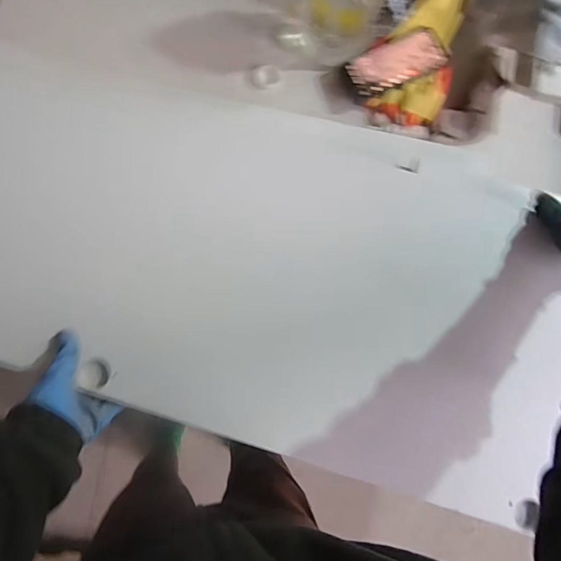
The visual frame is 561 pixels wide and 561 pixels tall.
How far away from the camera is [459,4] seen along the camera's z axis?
0.648m

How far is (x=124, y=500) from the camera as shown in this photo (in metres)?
0.791

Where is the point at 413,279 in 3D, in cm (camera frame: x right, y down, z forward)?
(20.6, -0.5, 62.5)

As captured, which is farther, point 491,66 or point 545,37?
point 491,66

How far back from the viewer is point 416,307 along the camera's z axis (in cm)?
62.1

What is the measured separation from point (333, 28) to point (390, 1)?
0.116 meters

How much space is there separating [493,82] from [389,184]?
0.243 metres

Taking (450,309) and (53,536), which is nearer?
(450,309)

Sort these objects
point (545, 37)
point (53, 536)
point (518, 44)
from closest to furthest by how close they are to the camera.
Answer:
point (545, 37), point (518, 44), point (53, 536)

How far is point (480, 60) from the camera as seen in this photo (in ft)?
2.217

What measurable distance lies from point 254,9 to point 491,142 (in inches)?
18.10

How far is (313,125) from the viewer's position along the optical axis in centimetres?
67.7

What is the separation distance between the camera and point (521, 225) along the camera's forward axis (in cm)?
51.8

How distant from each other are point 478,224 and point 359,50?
33.9 cm

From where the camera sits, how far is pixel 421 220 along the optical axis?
62.2 cm

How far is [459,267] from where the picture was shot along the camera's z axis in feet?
1.877

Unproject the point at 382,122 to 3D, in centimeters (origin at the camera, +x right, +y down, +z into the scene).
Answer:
(16.8, -26.3, 64.8)

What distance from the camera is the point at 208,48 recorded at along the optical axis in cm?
65.5

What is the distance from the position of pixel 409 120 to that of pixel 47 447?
2.139 ft

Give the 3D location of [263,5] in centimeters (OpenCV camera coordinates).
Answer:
(-3.0, -48.4, 66.7)

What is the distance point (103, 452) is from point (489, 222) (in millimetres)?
1355

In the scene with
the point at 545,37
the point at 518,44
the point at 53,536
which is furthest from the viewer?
the point at 53,536
